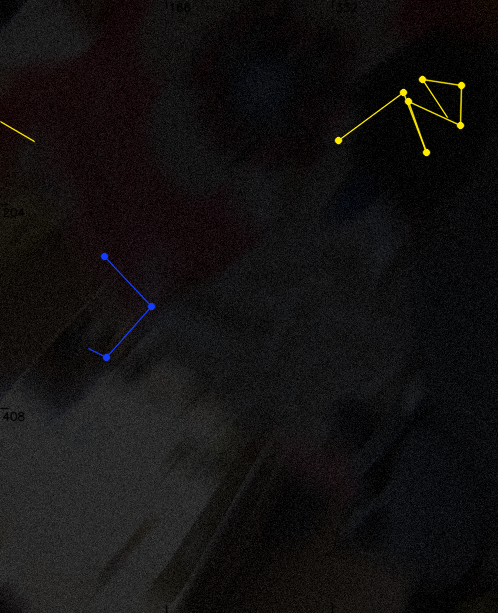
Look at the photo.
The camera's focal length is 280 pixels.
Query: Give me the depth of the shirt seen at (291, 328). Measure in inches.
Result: 12.0 inches
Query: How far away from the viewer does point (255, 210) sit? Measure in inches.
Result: 9.0 inches
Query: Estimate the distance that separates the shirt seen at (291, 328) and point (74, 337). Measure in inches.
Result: 64.4 inches
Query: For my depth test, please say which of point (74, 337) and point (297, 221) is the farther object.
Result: point (74, 337)
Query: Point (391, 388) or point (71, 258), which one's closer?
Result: point (391, 388)
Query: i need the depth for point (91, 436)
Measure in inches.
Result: 94.0 inches
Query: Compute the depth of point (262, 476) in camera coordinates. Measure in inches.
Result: 65.3 inches
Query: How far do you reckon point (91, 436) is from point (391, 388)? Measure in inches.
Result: 122.3 inches
